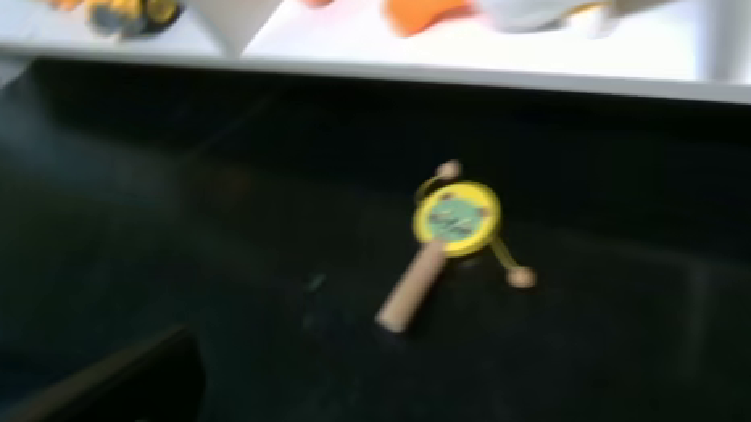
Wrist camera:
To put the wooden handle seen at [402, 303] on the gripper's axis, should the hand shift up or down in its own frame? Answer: Down.
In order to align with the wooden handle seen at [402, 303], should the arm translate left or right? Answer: Left.
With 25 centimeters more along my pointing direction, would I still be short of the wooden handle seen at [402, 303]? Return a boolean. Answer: False
